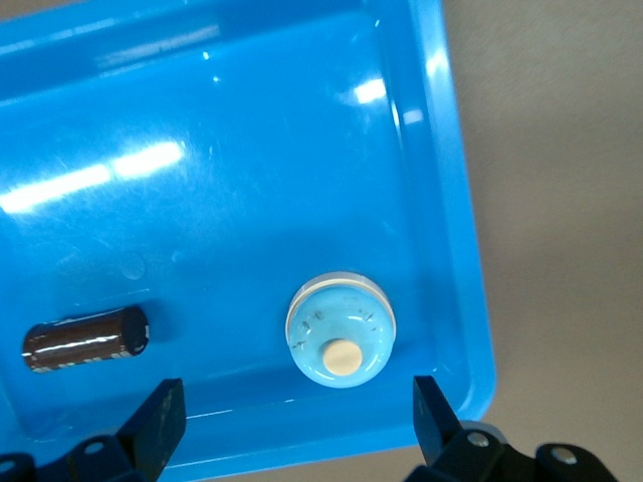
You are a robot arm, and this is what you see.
Does the bell fit in 0.15m of space side to side?
A) No
B) Yes
B
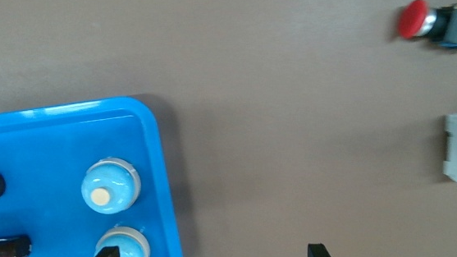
Does the bells fit in 0.04m of space side to side?
A) Yes
B) No
B
